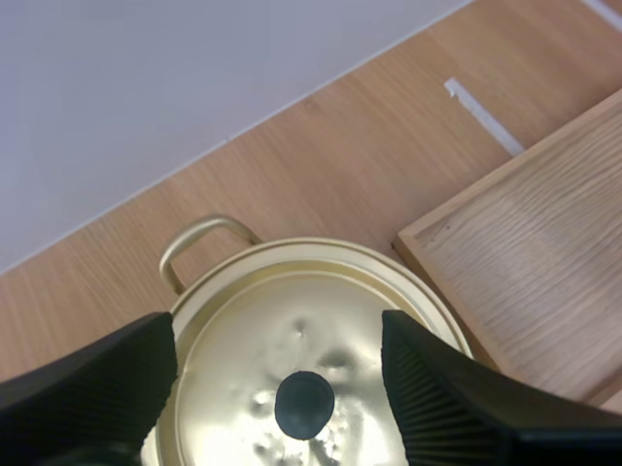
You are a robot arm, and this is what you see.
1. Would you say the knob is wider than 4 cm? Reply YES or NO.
NO.
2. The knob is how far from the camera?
15.9 cm.
